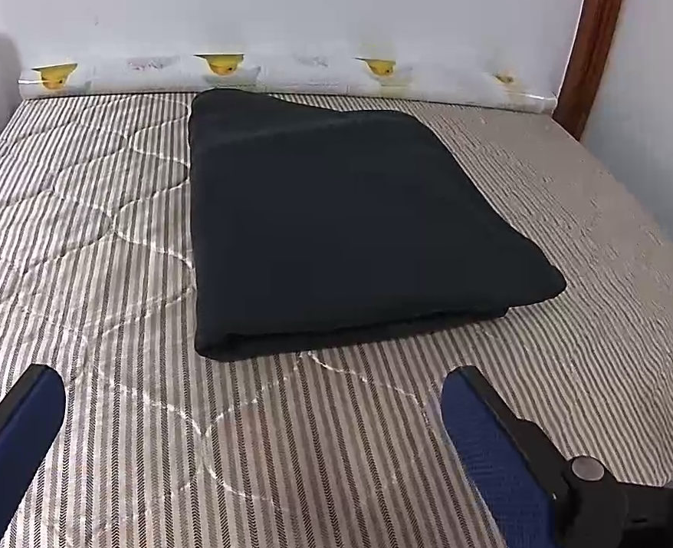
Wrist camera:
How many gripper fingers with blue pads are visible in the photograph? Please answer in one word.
Two
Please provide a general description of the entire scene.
A folded piece of dark fabric rests on a striped, quilted surface that resembles a mattress or bed cover. Behind it is a pale wall with a whitish strip bearing yellow designs along its base, and a brown vertical post stands at the upper right. Parts of a gripper with blue pads are visible at the lower left and lower right.
Which is further into the scene, the spot at pixel column 386, row 8 or the spot at pixel column 280, row 383?
The spot at pixel column 386, row 8 lies farther out.
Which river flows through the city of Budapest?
The Danube
What depth would a depth sensor at the camera report for the striped table cover at column 123, row 394?
The camera is 28.3 cm from the striped table cover at column 123, row 394.
the depth at the spot at pixel column 599, row 357?
Estimated at 38.6 cm.
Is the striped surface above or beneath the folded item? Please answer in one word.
Beneath
